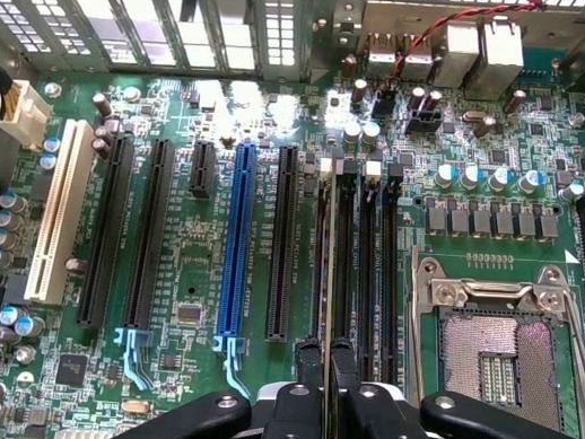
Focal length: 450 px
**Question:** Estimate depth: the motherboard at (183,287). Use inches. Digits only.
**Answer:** 7.8

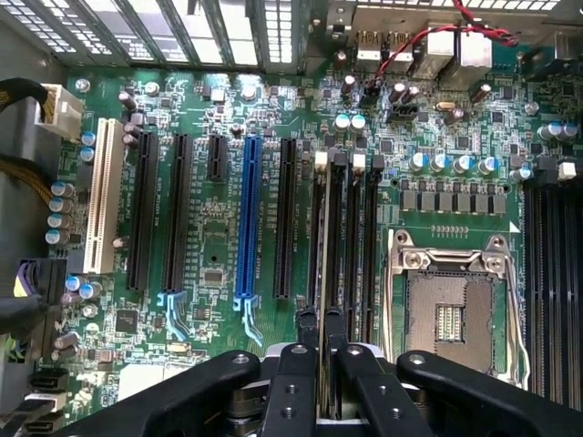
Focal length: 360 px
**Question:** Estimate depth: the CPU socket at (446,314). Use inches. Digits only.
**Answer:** 7.9

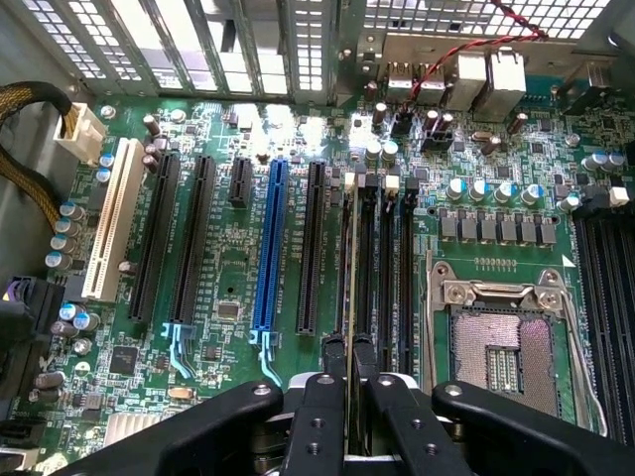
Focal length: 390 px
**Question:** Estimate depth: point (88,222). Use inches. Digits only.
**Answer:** 8.1

